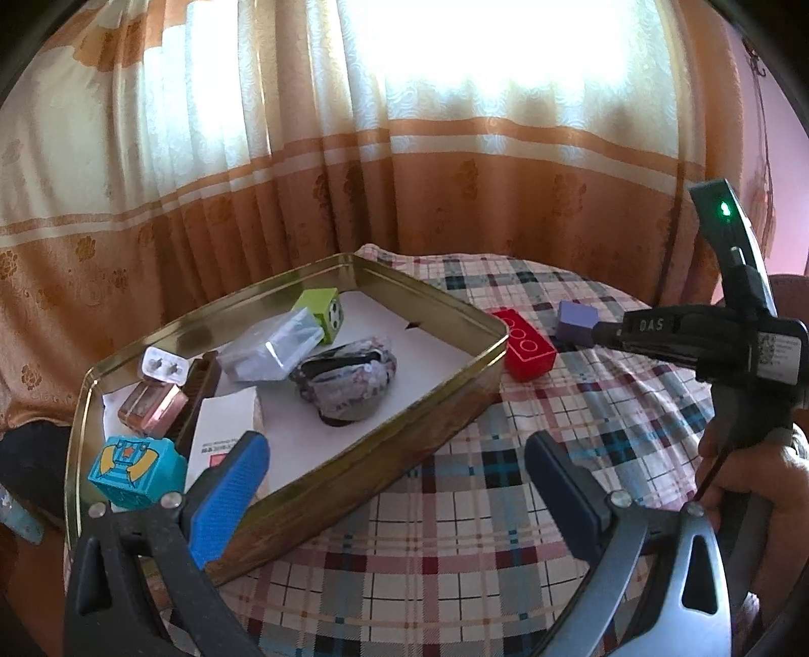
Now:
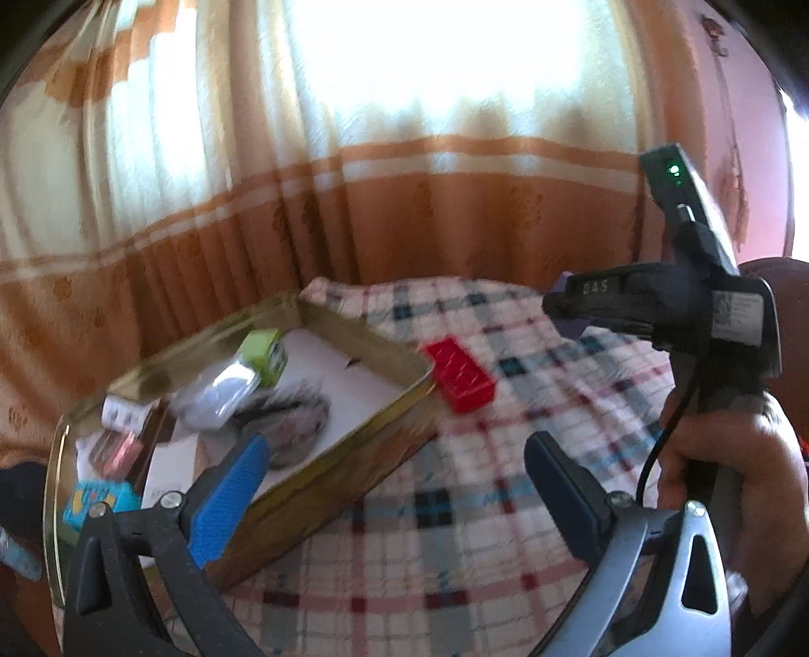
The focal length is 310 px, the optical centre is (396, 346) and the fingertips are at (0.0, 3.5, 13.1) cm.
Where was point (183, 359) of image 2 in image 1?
[226, 315]
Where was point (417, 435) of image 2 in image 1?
[487, 395]
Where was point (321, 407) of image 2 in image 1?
[391, 364]
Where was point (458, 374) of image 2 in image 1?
[521, 341]
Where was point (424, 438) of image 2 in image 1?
[490, 399]
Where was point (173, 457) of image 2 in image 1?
[226, 410]
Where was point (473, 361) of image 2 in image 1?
[534, 331]
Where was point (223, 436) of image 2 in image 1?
[279, 393]
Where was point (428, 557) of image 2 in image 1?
[497, 516]
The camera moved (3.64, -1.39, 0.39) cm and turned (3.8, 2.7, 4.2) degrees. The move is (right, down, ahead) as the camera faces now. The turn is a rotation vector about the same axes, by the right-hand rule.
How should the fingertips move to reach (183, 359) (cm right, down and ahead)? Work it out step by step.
Same point in image 1: (226, 315)
Lens distortion: too large to triangulate
Estimated depth: about 23.7 cm
Right of the camera: about -19.6 cm
Down from the camera: about 1.2 cm
Offset = (right, down, depth) - fingertips = (-19.6, 1.2, 23.7) - (0.0, 3.5, 13.1) = (-19.6, -2.3, 10.6) cm
Between the fingers? no
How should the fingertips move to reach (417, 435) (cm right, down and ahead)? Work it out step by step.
Same point in image 1: (487, 395)
Lens distortion: small
Without the rotation = (487, 395) rotated by (-3.8, -2.7, -4.2) degrees = (476, 409)
Disparity in x = 476 - 417 = 59 px
Pixels from centre = 476 - 396 = 80 px
Depth = (focal length * move right - pixels from centre * move ahead) / disparity = (310 * 3.64 - 80 * 0.39) / 59 = (1128.4 - 31.2) / 59 = 1097.2 / 59 = 18.6 cm
Right of the camera: about 1.3 cm
Down from the camera: about 5.5 cm
Offset = (right, down, depth) - fingertips = (1.3, 5.5, 18.6) - (0.0, 3.5, 13.1) = (1.3, 2.0, 5.5) cm
Between the fingers? no
